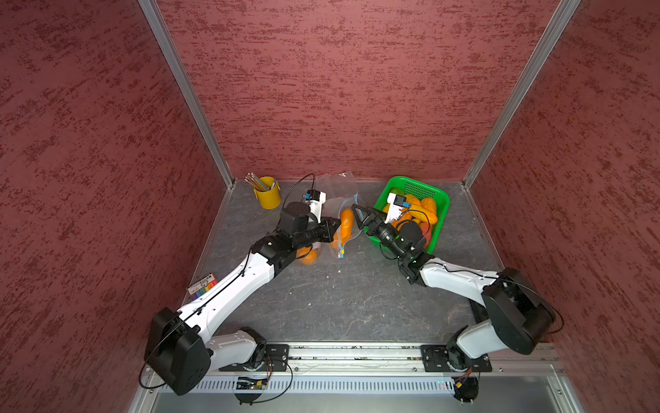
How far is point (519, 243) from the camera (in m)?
0.92
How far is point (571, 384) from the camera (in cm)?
72.3
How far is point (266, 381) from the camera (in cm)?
72.4
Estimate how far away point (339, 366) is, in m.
0.75
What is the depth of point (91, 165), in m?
0.57
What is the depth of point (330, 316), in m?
0.84
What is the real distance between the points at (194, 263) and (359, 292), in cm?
65.8
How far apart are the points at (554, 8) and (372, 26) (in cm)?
53.4
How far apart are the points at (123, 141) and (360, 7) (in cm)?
74.6
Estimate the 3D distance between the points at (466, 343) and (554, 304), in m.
0.38
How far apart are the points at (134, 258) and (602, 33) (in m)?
1.37
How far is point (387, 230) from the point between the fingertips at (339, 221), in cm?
14.9
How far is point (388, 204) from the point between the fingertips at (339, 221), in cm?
15.8
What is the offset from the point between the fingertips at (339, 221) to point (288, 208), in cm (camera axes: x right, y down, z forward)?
-12.2, -4.3, -18.3
